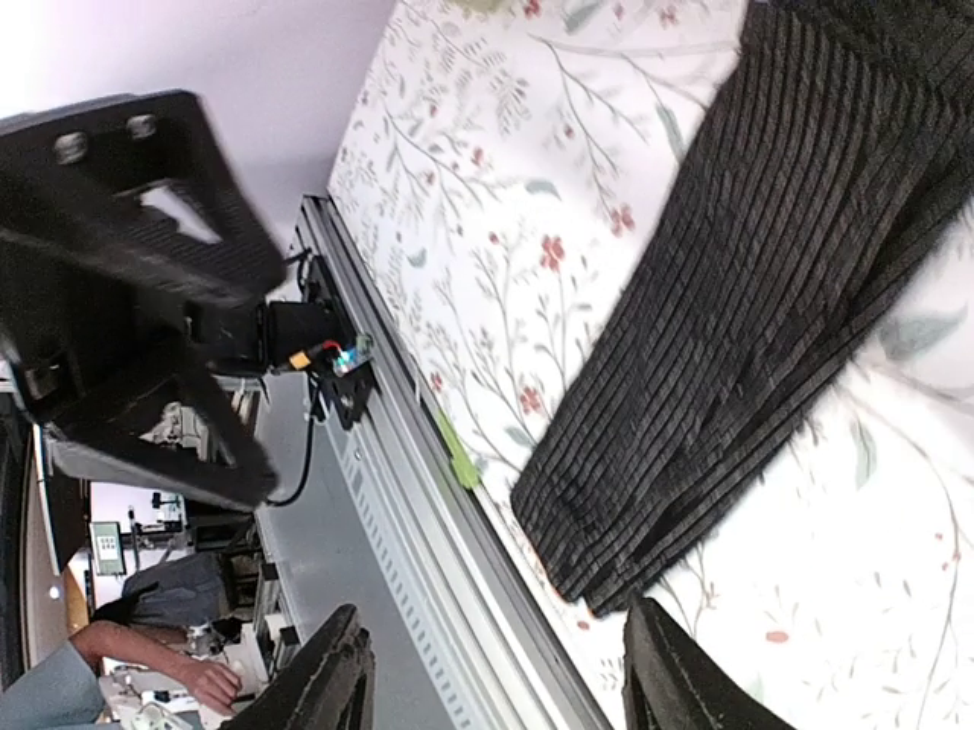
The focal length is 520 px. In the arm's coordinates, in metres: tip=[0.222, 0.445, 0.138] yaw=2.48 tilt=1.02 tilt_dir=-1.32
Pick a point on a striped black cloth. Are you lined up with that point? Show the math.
Striped black cloth: at (827, 171)
Where the gripper would land if lowered vertically: (761, 518)
Offset right in the image ≈ 0.043 m
Offset up in the image ≈ 0.114 m
Image right, in the arm's axes = (cos(yaw), sin(yaw)) = (cos(2.48), sin(2.48)) = (-0.789, 0.614)
Image up, in the arm's axes = (-sin(yaw), cos(yaw)) = (-0.614, -0.789)
Move = offset right · image right + offset up · image up = 0.043 · (-0.789, 0.614) + 0.114 · (-0.614, -0.789) = (-0.104, -0.064) m
Target = tip + move = (0.222, 0.445) + (-0.104, -0.064) = (0.118, 0.381) m
Distance to move = √((-0.104)² + (-0.064)²) = 0.122 m
Lined up (within 0.02 m)? 0.122 ≥ 0.02, so no
